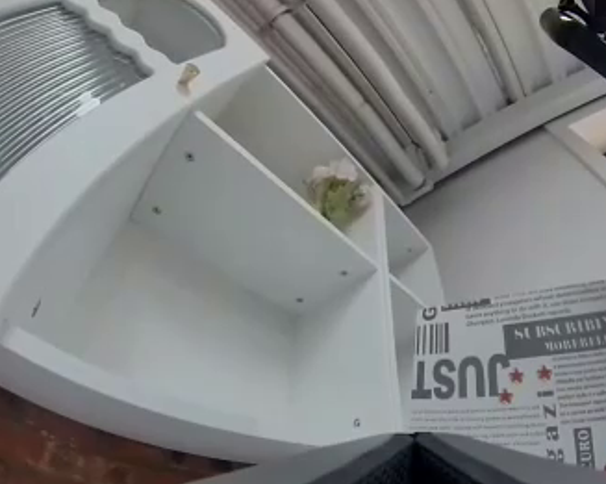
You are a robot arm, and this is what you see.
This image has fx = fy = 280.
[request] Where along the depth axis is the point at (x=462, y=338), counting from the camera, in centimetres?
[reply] 18.0 centimetres.
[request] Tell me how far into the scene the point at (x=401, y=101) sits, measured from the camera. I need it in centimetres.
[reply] 119.0 centimetres.
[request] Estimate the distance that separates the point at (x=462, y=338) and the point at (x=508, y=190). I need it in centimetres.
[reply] 139.2 centimetres.
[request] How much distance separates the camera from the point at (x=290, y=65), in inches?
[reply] 49.4 inches.
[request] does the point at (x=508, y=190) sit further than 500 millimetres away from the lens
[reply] Yes.
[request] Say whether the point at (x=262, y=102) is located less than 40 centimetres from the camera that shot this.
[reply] No.
